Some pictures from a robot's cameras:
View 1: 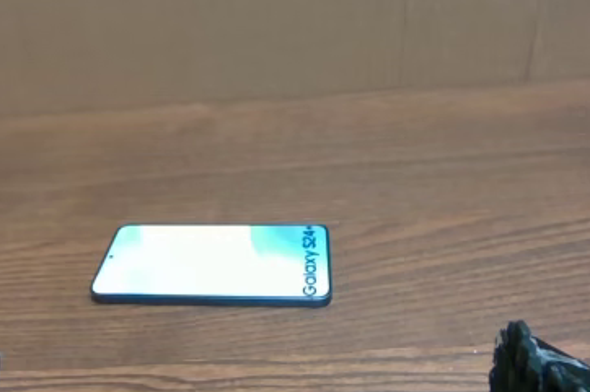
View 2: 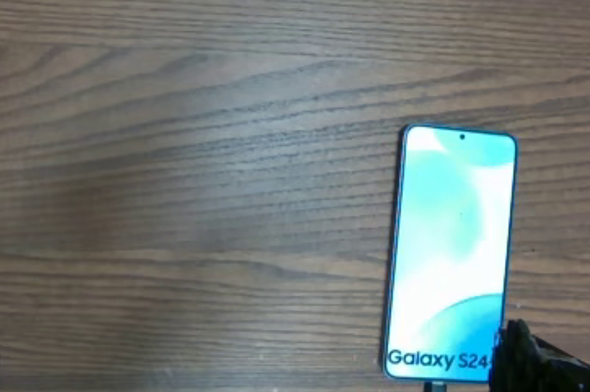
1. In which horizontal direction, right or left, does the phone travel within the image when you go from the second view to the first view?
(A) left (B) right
(A)
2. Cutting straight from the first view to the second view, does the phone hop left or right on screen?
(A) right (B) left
(A)
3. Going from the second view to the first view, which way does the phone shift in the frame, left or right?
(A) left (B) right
(A)
